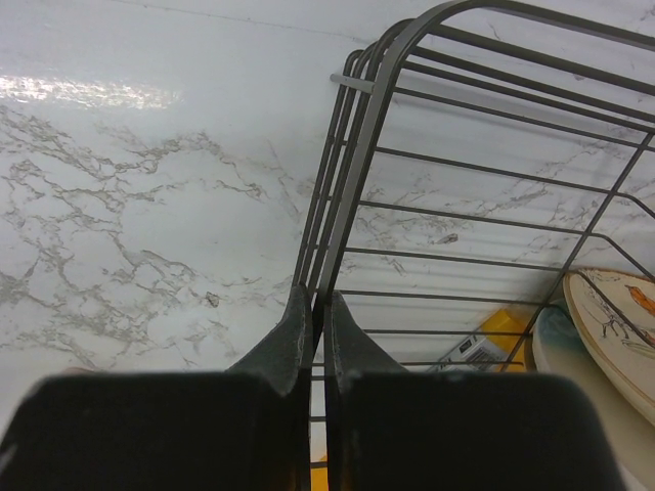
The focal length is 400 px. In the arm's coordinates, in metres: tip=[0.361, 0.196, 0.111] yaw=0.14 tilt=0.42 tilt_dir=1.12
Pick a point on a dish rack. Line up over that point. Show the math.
Dish rack: pixel (403, 43)
Spot straight below the gripper: (280, 200)
Offset right in the image ≈ 0.030 m
Offset up in the image ≈ 0.085 m
Image right, in the arm's axes = (cos(yaw), sin(yaw)) = (cos(0.14), sin(0.14)) = (0.990, 0.140)
Image up, in the arm's axes = (-sin(yaw), cos(yaw)) = (-0.140, 0.990)
Move = offset right · image right + offset up · image up = 0.030 · (0.990, 0.140) + 0.085 · (-0.140, 0.990) = (0.018, 0.088) m
New position = tip + move = (0.361, 0.196) + (0.018, 0.088) = (0.379, 0.284) m
Length of the move = √(0.018² + 0.088²) = 0.090 m
Lined up to begin with (within 0.02 m)? 0.090 ≥ 0.02, so no
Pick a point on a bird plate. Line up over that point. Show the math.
Bird plate: pixel (617, 345)
Spot straight below the gripper: (280, 200)
Offset right in the image ≈ 0.193 m
Offset up in the image ≈ -0.085 m
Image right, in the arm's axes = (cos(yaw), sin(yaw)) = (cos(0.14), sin(0.14)) = (0.990, 0.140)
Image up, in the arm's axes = (-sin(yaw), cos(yaw)) = (-0.140, 0.990)
Move = offset right · image right + offset up · image up = 0.193 · (0.990, 0.140) + (-0.085) · (-0.140, 0.990) = (0.203, -0.057) m
New position = tip + move = (0.361, 0.196) + (0.203, -0.057) = (0.564, 0.139) m
Length of the move = √(0.203² + (-0.057)²) = 0.211 m
Lined up to begin with (within 0.02 m)? 0.211 ≥ 0.02, so no
